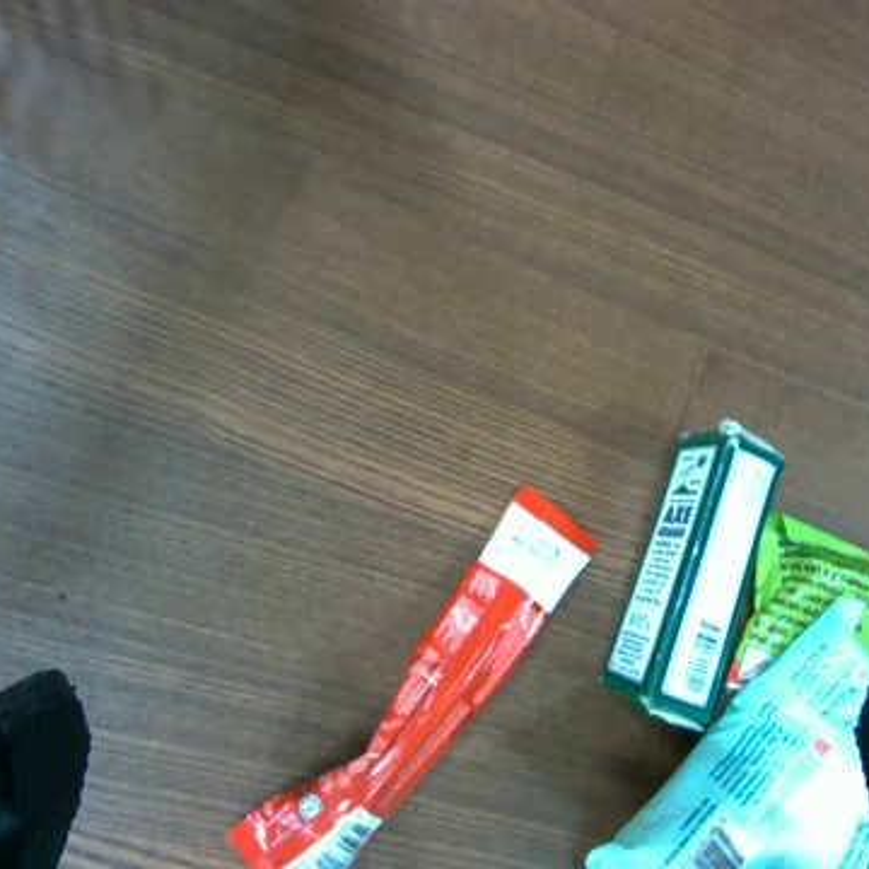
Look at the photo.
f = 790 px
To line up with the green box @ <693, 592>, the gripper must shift right.
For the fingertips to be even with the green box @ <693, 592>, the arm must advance 13.4 cm.
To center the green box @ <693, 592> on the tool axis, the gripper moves 7.0 cm right and 8.4 cm down.
